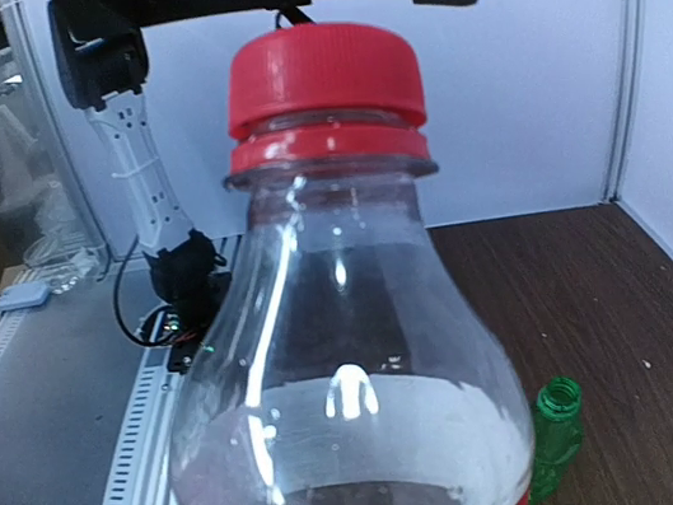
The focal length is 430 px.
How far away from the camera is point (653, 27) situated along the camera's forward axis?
516 mm

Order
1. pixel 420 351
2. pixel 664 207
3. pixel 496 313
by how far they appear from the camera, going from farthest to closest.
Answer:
pixel 664 207 → pixel 496 313 → pixel 420 351

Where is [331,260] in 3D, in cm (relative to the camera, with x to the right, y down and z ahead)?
(-0.1, 0.1, 6.4)

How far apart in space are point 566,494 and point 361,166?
416mm

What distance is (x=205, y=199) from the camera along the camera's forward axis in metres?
0.73

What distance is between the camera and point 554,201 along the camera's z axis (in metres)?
0.76

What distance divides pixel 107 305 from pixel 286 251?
2.384 feet

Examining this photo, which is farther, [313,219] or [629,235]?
[629,235]

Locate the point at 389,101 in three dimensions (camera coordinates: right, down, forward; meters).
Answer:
(0.008, -0.024, 0.065)

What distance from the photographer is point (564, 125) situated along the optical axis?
677mm

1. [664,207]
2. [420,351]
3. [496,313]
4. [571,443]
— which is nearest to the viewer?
[420,351]

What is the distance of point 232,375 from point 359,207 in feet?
0.10

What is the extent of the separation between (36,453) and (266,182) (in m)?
0.61

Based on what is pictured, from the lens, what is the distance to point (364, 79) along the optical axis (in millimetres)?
64

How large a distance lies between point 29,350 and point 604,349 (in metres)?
0.88

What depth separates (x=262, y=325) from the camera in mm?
63

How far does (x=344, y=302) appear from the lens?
0.06 metres

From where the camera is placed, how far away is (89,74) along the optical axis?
36.7 centimetres

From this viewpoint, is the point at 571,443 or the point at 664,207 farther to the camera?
the point at 664,207

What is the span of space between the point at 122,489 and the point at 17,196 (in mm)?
1119

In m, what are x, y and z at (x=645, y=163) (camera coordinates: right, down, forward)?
(0.551, -0.166, 0.626)

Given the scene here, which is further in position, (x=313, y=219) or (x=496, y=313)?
(x=496, y=313)

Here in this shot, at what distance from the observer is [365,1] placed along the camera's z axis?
0.55 metres
